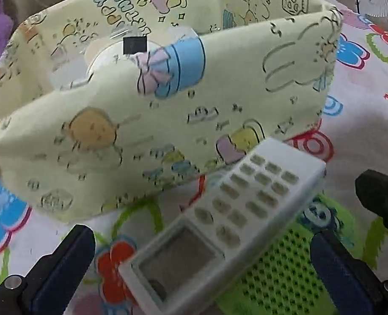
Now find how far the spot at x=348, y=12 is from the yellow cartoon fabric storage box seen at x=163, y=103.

I'd say 361 mm.

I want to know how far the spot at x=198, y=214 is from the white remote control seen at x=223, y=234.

About 18 mm, straight-line.

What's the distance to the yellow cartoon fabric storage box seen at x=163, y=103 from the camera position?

Around 105 mm.

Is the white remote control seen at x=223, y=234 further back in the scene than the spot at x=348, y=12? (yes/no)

No

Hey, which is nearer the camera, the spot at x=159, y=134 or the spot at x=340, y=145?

The spot at x=159, y=134 is nearer the lens.

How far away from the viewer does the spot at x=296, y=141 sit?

The depth is 178 mm.

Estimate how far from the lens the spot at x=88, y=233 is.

Close to 103 mm.

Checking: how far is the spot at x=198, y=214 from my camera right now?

The spot at x=198, y=214 sits about 133 mm away.

